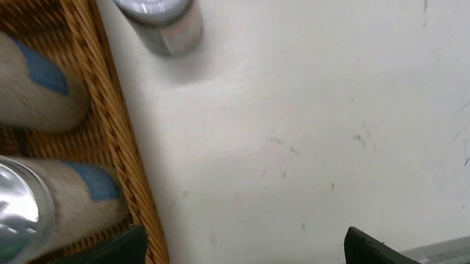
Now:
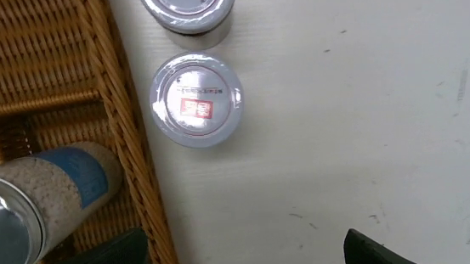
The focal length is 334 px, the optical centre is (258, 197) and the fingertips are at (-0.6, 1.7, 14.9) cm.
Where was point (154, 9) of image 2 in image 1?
out of view
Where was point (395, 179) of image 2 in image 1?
[374, 95]
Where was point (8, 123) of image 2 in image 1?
out of view
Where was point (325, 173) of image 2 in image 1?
[299, 91]
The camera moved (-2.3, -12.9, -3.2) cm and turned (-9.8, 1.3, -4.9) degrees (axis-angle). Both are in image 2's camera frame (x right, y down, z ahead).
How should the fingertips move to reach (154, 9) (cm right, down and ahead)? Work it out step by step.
In image 1: out of view, so can't triangulate
Estimated depth ≈ 19.7 cm
Right of the camera = (x - centre x) · depth / focal length = (154 - 258) · 19.7 / 334 = -6.1 cm
Down from the camera = (y - centre y) · depth / focal length = (9 - 197) · 19.7 / 334 = -11.1 cm
Offset = (right, down, depth) - fingertips = (-6.1, -11.1, 19.7) - (-0.6, 1.7, 14.9) = (-5.5, -12.8, 4.8) cm
Between the fingers? no
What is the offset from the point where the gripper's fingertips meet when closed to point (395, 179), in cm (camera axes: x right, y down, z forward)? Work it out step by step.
In image 1: (374, 95)
Lens distortion: small
With the camera's turn undone = (374, 95) rotated by (9.8, -1.3, 4.9) degrees = (384, 41)
Shift in y = 41 - 179 = -138 px
Pixels from centre = 41 - 197 = -156 px
Depth = (focal length · move down - pixels from centre · move ahead) / shift = (334 · (-12.9) - (-156) · (-3.2)) / (-138) = (-4308.6 - 499.2) / (-138) = -4807.8 / (-138) = 34.8 cm
Right of the camera = (x - centre x) · depth / focal length = (395 - 258) · 34.8 / 334 = 14.3 cm
Down from the camera = (y - centre y) · depth / focal length = (179 - 197) · 34.8 / 334 = -1.9 cm
Offset = (right, down, depth) - fingertips = (14.3, -1.9, 34.8) - (-0.6, 1.7, 14.9) = (14.9, -3.6, 19.9) cm
Between the fingers? no
